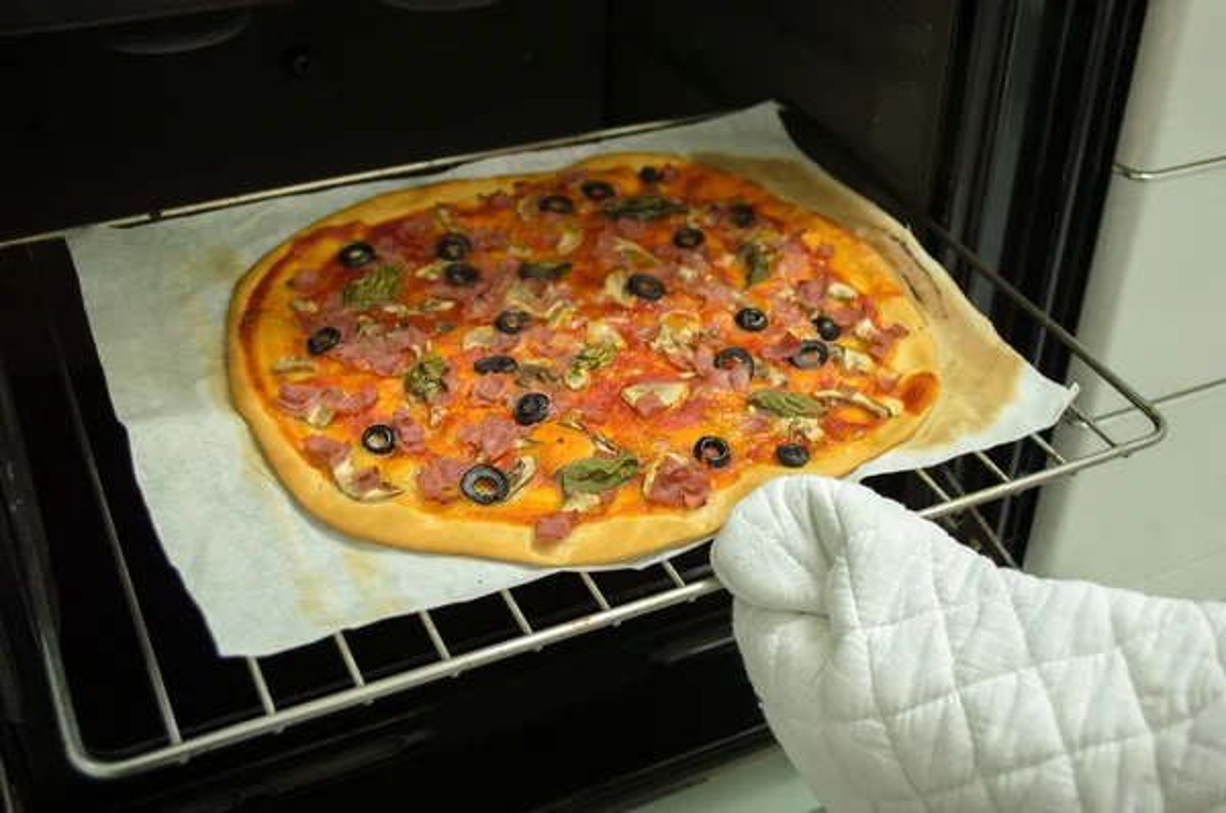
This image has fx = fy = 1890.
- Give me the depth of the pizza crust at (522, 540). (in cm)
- 73.7cm.
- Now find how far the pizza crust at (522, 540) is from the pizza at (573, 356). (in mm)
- 126mm.
